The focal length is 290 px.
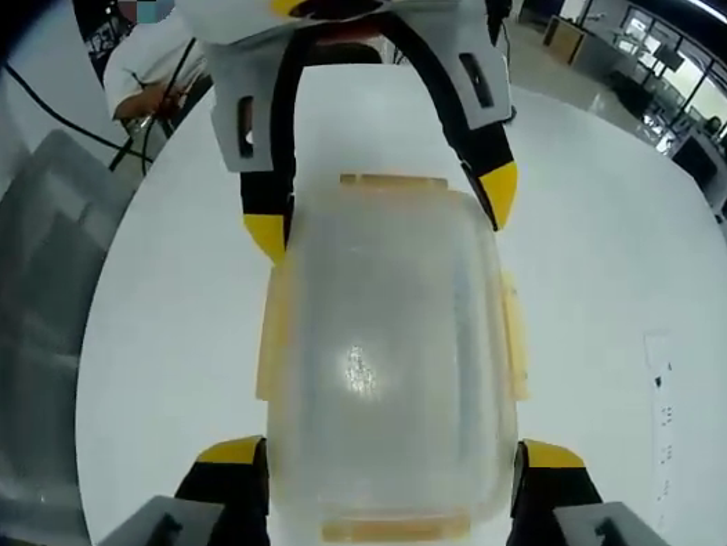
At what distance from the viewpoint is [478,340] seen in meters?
0.151

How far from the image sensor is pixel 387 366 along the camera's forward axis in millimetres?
148

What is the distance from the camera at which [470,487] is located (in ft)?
0.376

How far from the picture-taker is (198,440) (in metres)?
0.160

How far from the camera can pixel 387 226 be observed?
0.179 m

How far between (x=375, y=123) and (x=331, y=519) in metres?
0.360

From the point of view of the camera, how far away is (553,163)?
288 mm

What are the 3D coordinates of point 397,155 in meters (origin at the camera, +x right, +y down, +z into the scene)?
(0.033, -0.120, 0.279)

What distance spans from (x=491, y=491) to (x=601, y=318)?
18.7 cm

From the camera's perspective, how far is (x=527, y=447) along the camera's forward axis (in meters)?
0.083

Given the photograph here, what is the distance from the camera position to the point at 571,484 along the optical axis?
5.2cm

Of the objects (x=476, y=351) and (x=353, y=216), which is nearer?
(x=476, y=351)

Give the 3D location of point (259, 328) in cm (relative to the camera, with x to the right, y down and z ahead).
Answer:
(-7.6, 3.9, 19.9)

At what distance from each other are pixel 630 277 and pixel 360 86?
42.2cm

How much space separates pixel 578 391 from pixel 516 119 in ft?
1.167

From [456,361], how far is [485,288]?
4.9 centimetres

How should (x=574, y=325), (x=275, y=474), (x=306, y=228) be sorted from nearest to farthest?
1. (x=275, y=474)
2. (x=306, y=228)
3. (x=574, y=325)

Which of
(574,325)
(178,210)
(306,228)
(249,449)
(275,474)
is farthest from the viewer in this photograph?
(178,210)

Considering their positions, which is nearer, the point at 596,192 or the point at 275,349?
the point at 275,349

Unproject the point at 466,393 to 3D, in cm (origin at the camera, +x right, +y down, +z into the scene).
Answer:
(5.4, 6.4, 13.8)

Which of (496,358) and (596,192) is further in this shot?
(596,192)

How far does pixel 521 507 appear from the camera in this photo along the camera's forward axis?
0.054 m

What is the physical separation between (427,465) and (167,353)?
205mm
